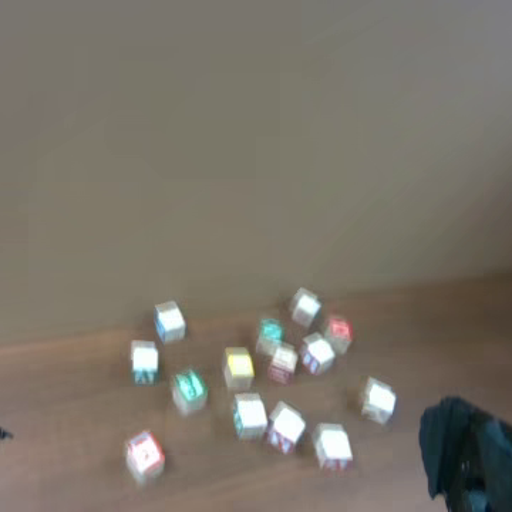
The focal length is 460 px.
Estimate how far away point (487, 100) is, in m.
0.582
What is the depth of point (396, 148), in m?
0.590
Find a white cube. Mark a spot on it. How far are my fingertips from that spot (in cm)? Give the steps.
Where the fingertips would meet: at (206, 420), depth ≈ 9.5 cm
White cube: at (168, 315), depth ≈ 63.8 cm
Ahead = object depth - fingertip depth = 63.8 - 9.5 = 54.3 cm
Right of the fingertips ≈ -5.8 cm
Down from the fingertips ≈ 4.6 cm
Straight-line distance = sqrt(ahead^2 + right^2 + down^2) = sqrt(54.3^2 + (-5.8)^2 + 4.6^2) = 54.8 cm
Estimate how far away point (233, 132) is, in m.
0.501
